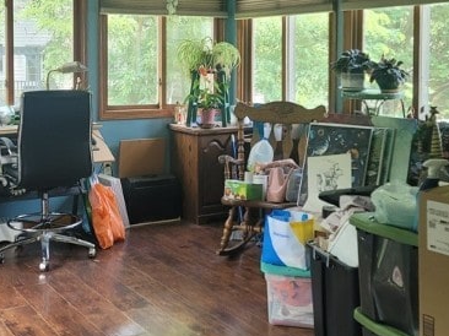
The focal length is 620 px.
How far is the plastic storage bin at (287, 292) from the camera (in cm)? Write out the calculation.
Endpoints: (287, 267), (288, 327)
Actual size ≈ 29.8 cm
Size in pixels = √((288 - 287)² + (327 - 267)²) = 60 px
Depth = focal length × actual size / size in pixels = 620 × 29.8 / 60 = 307.9 cm
